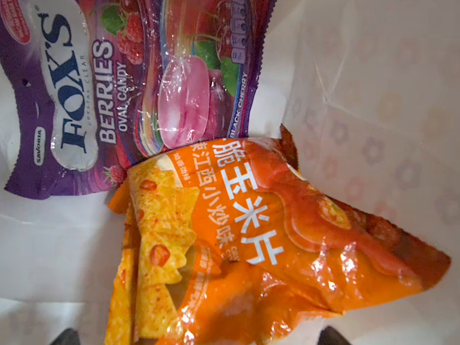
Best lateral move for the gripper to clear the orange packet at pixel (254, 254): left.
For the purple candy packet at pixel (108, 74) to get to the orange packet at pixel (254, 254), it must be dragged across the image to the right.
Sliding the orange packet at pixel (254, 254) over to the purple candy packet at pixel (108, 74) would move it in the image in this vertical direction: up.
